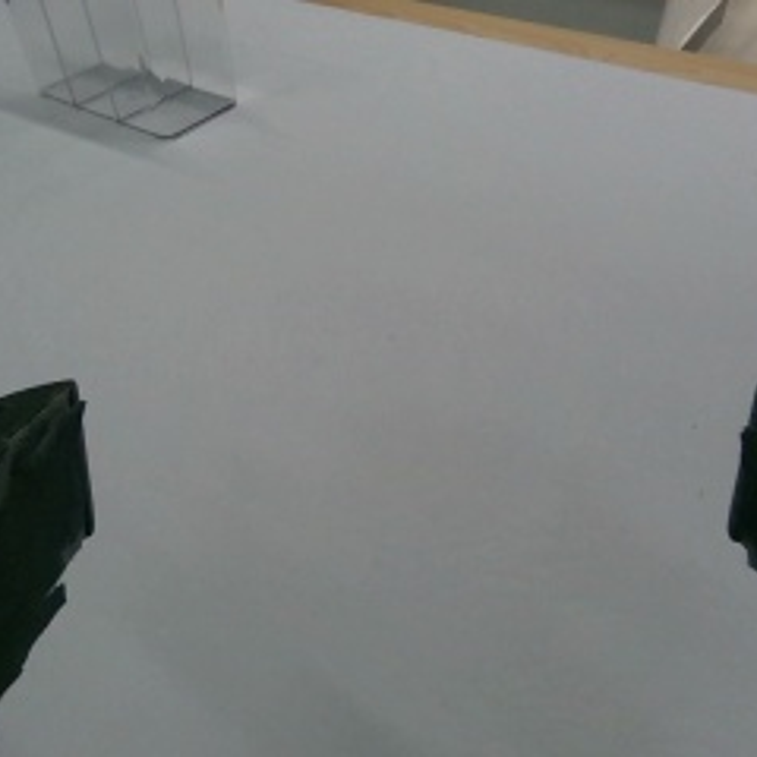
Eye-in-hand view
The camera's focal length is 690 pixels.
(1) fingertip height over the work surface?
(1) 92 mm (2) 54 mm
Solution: 1
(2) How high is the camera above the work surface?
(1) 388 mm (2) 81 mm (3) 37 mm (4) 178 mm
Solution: 4
